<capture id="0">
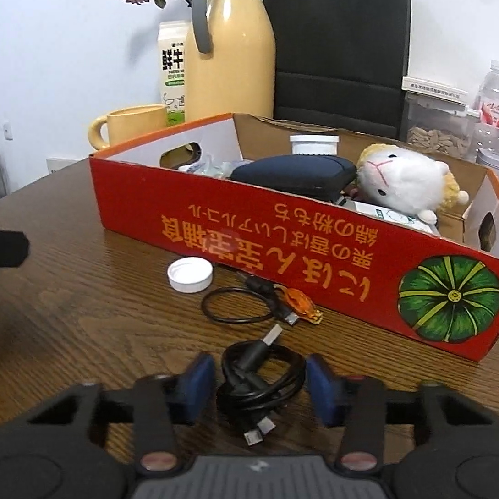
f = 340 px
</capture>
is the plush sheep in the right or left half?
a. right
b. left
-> a.
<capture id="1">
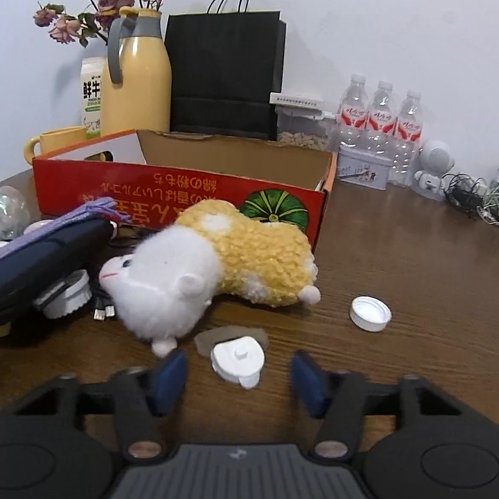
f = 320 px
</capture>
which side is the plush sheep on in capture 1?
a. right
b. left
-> b.
